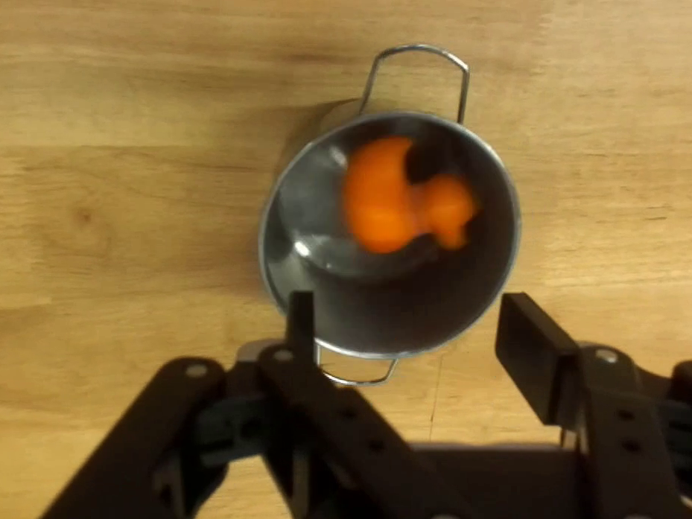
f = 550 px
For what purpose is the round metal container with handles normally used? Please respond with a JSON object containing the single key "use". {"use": "holding or cooking food"}
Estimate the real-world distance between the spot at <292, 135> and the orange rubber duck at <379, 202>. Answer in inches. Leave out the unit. 2.0
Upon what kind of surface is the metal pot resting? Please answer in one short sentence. The metal pot is resting on a wooden surface.
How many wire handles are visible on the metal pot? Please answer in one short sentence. There are two wire handles visible on the metal pot.
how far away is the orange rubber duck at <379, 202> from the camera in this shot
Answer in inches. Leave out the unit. 9.4
